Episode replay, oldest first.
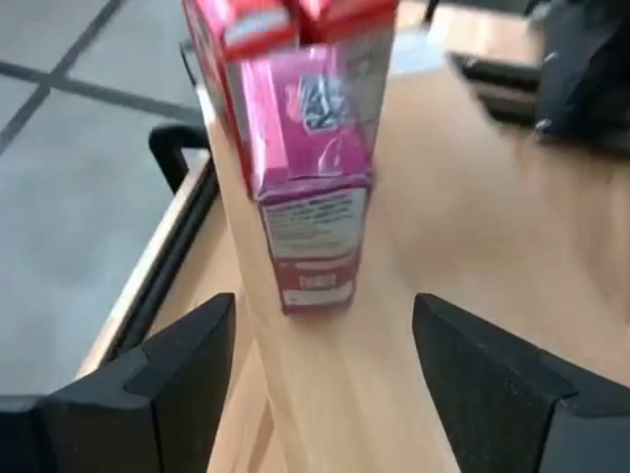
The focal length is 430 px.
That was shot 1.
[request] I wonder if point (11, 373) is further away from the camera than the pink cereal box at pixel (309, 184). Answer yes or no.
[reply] Yes.
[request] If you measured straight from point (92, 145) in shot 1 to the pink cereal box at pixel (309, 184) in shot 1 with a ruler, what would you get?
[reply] 170.1 cm.
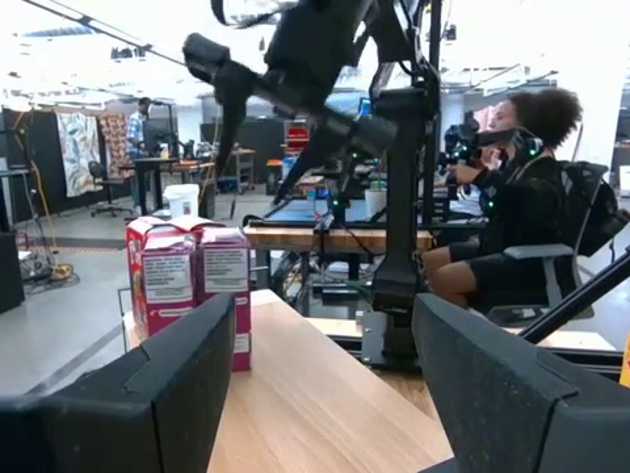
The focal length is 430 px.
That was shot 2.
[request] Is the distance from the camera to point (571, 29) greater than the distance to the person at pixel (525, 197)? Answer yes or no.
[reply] Yes.
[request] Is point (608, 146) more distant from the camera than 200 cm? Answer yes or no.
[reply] Yes.
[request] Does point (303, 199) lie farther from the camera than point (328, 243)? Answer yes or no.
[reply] Yes.
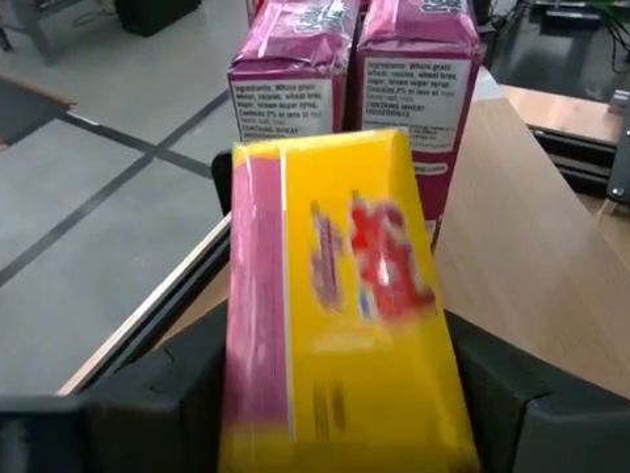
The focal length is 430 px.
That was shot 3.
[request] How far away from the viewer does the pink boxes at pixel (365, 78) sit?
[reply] 15.1 cm.
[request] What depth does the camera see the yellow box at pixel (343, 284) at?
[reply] 8.0 cm.
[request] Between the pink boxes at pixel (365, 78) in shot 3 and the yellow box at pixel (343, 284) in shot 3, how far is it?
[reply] 9.7 cm.
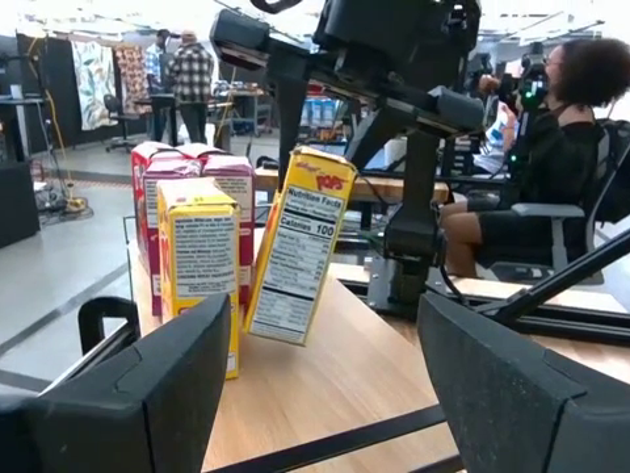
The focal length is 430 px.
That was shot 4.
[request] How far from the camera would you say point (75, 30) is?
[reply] 410.9 cm.
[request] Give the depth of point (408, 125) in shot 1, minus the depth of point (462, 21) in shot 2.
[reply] -446.8 cm.
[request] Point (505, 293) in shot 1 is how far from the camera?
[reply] 24.9 cm.
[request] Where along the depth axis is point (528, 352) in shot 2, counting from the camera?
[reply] 7.5 cm.
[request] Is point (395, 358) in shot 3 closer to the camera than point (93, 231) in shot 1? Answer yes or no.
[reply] Yes.
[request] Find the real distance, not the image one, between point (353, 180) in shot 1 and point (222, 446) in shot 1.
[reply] 29.5 cm.
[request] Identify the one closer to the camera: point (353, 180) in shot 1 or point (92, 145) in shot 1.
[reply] Point (353, 180) in shot 1.
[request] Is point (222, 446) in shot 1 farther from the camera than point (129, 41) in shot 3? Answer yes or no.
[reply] No.
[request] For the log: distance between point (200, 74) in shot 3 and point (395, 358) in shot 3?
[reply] 268.6 cm.
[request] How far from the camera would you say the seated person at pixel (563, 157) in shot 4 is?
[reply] 175.3 cm.
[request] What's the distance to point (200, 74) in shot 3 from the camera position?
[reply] 247.5 cm.
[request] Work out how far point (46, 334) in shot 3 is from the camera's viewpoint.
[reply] 137.3 cm.
